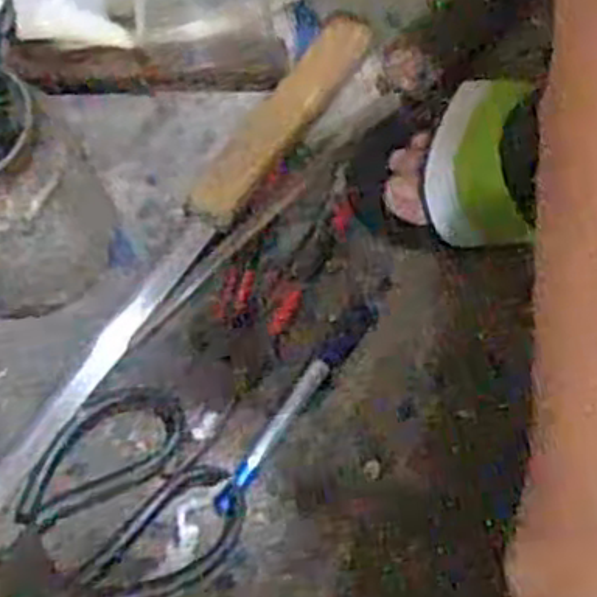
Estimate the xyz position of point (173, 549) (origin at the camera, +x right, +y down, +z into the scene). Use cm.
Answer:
(-6.2, 12.5, 53.0)

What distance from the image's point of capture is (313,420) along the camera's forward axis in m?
0.56

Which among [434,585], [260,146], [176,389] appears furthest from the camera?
[260,146]

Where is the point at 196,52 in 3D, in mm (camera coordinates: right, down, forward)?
(-62, -152, 650)

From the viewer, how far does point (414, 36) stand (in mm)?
656

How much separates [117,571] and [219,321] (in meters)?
0.14

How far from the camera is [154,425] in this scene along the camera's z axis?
1.830 ft

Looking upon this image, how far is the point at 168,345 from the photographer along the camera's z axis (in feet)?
1.90

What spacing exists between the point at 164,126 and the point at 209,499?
244 mm

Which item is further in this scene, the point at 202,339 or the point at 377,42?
the point at 377,42

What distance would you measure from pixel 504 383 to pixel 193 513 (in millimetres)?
174

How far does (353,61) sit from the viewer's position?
2.135 feet

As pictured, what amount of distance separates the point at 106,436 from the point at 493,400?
204 mm

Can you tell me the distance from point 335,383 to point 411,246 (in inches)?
3.62

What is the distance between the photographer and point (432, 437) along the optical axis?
1.784 ft

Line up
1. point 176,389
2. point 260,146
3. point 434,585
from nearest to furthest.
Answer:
point 434,585 < point 176,389 < point 260,146

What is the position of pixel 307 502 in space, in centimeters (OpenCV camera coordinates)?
(0.5, 10.4, 53.6)

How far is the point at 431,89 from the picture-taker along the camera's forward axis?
63.1cm

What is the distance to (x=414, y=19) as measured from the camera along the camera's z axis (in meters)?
0.66

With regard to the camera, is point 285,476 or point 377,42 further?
point 377,42

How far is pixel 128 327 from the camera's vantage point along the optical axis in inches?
23.54

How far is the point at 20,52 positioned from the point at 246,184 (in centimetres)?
16.4
